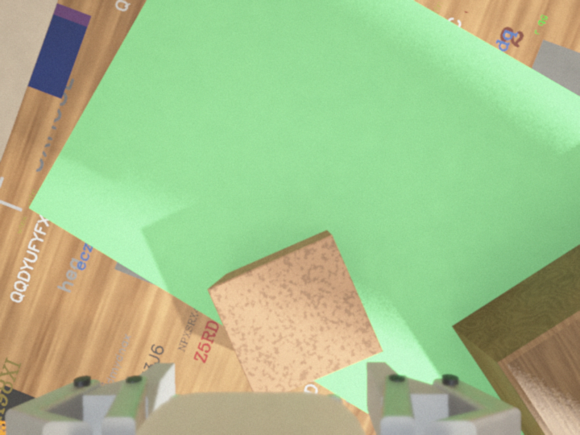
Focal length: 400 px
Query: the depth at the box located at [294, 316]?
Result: 21.9 cm
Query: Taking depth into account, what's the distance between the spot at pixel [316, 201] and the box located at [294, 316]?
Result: 8.4 cm
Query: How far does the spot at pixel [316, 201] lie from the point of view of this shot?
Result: 27.2 cm
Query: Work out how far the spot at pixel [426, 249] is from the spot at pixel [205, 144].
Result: 16.5 cm
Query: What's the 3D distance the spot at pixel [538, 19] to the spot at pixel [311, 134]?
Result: 16.6 cm
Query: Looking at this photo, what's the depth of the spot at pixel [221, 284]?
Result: 22.0 cm
